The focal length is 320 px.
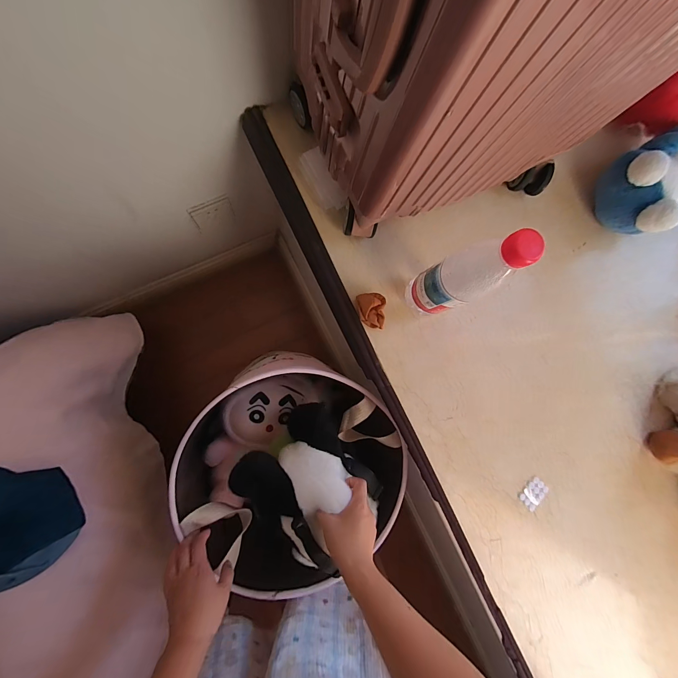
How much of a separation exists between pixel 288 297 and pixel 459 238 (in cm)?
65.7

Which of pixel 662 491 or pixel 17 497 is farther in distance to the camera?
pixel 662 491

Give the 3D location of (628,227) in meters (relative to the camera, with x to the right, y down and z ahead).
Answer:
(0.444, -0.172, 0.486)

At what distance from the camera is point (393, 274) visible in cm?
47.7

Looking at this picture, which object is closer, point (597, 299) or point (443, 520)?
point (443, 520)

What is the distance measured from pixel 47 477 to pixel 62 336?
279 millimetres

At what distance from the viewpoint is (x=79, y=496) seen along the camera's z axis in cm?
50.5

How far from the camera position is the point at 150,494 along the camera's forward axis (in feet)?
1.994

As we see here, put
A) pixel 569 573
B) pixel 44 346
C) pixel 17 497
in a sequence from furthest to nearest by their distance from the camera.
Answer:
pixel 44 346
pixel 569 573
pixel 17 497

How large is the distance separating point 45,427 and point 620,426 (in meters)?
0.947

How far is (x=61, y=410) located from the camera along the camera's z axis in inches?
21.24

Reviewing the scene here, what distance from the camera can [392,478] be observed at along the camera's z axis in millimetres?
548

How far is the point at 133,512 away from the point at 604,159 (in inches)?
40.35

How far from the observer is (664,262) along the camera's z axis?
21.79 inches

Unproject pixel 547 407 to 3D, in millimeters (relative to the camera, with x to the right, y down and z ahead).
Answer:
(340, 111, 518)

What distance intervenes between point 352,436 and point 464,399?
0.194 m

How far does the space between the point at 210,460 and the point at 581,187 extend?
2.662ft

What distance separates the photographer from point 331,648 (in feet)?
1.539

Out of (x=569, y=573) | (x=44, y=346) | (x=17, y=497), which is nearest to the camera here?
(x=17, y=497)

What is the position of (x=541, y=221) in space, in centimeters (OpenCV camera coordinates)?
(33.7, -19.6, 52.6)

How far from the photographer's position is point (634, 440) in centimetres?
53.6

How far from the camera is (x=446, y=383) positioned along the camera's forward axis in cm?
49.1

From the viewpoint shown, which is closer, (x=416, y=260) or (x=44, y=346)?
(x=416, y=260)
